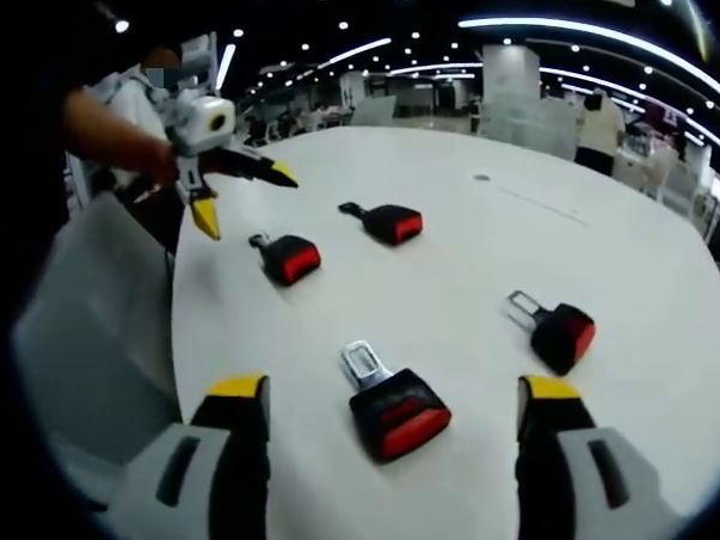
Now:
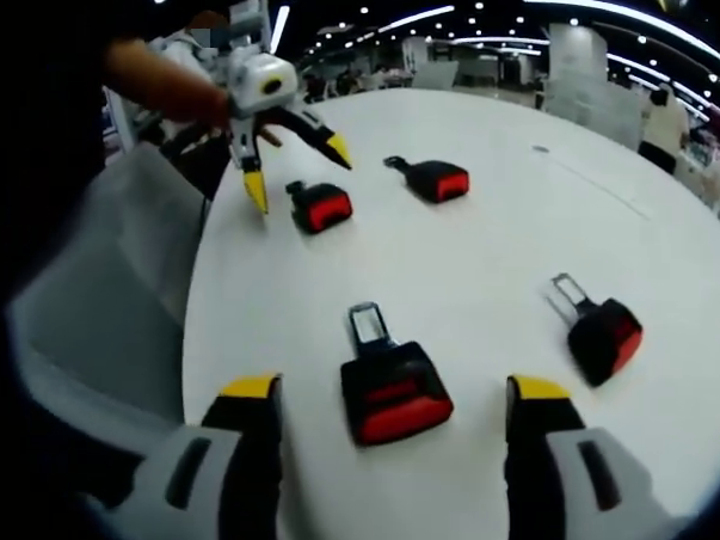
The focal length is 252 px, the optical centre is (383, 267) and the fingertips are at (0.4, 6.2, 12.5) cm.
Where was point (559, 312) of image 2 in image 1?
[518, 323]
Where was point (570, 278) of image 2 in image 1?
[523, 294]
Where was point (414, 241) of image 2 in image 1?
[382, 282]
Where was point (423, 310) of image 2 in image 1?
[399, 341]
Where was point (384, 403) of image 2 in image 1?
[394, 421]
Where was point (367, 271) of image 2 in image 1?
[345, 315]
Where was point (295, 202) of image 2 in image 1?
[264, 256]
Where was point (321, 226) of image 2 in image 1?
[294, 278]
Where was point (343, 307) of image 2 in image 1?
[333, 351]
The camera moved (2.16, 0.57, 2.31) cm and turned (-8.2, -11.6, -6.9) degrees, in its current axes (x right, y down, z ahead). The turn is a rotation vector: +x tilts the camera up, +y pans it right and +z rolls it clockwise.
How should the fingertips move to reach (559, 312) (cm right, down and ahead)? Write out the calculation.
In image 1: (518, 323)
Lens distortion: too large to triangulate
Depth ~ 15.0 cm
Right of the camera ~ 12.9 cm
Down from the camera ~ 3.3 cm
Offset = (right, down, depth) - fingertips = (12.9, 3.3, 15.0) - (0.4, 6.2, 12.5) = (12.5, -2.9, 2.5) cm
Between the fingers? no
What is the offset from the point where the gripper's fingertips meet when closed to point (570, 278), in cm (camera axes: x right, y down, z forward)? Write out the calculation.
In image 1: (523, 294)
Lens distortion: too large to triangulate
Depth ~ 16.8 cm
Right of the camera ~ 15.6 cm
Down from the camera ~ 0.9 cm
Offset = (right, down, depth) - fingertips = (15.6, 0.9, 16.8) - (0.4, 6.2, 12.5) = (15.2, -5.3, 4.3) cm
Between the fingers? no
